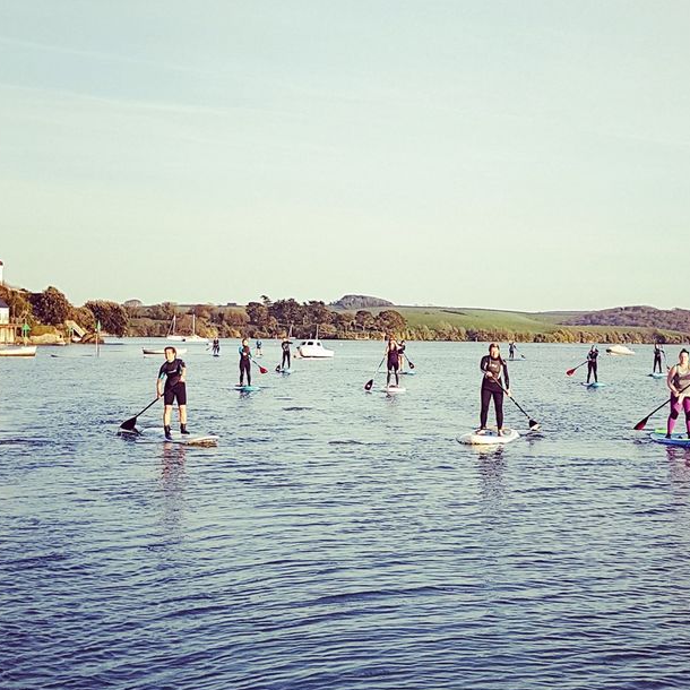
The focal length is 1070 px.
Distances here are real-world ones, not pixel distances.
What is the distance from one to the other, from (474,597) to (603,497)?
11.1 m

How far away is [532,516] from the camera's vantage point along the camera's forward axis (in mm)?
22795

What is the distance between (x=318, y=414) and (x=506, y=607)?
3773cm

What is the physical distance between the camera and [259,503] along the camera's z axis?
80.3 feet

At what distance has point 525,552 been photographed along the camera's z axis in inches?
740

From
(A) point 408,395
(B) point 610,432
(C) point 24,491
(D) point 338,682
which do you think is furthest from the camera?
(A) point 408,395

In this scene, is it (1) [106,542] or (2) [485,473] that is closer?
(1) [106,542]

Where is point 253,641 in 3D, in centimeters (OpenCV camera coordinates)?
(-109, 364, 1336)

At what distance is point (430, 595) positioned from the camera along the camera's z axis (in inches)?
613

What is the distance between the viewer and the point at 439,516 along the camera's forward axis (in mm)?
22749

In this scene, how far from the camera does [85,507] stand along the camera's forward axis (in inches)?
949

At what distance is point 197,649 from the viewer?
1305cm

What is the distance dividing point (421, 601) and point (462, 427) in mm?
32280

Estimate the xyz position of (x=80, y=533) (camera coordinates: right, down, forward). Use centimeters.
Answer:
(-492, 356, 2093)

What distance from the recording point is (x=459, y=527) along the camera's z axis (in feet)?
70.1

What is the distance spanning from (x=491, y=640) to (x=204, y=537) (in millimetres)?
8477

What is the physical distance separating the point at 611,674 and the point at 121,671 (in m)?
5.41

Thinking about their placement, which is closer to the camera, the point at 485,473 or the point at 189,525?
the point at 189,525

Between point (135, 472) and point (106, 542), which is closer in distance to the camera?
point (106, 542)

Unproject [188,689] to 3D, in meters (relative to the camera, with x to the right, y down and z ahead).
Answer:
(-1.62, 3.62, 11.56)

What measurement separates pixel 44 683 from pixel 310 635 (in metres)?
3.28

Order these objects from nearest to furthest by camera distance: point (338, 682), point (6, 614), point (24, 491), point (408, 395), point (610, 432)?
point (338, 682)
point (6, 614)
point (24, 491)
point (610, 432)
point (408, 395)

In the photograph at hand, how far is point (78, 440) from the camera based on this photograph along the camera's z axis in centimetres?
3908
